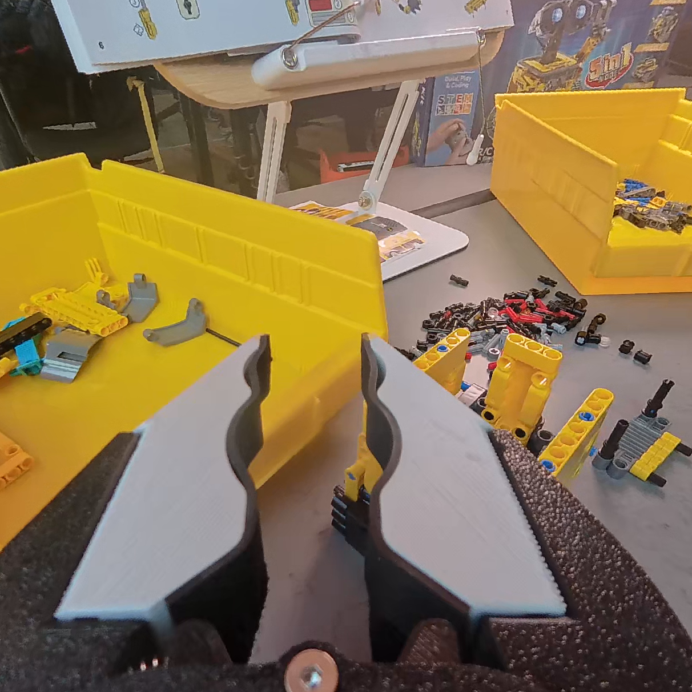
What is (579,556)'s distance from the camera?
0.07m

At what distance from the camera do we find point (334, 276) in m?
0.26

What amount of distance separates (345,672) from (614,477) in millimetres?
237

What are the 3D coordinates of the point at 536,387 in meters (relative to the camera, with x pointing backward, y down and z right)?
(-0.198, 0.019, 0.080)

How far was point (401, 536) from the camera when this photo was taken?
0.234 ft

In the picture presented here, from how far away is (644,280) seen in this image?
37.9 centimetres

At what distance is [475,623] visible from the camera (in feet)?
0.20

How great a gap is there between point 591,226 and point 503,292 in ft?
0.25

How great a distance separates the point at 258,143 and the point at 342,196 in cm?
158.3

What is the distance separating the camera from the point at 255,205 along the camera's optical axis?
0.903ft

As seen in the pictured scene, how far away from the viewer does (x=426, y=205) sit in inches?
22.48

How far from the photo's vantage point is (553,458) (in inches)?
6.23

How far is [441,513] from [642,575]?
30 millimetres

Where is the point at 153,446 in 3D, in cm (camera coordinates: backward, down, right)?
(-8.7, 2.0, -3.8)

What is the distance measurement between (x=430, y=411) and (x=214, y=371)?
0.05 m

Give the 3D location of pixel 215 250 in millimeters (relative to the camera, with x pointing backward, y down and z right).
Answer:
(-311, -62, -88)

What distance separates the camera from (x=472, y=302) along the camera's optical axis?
388 millimetres
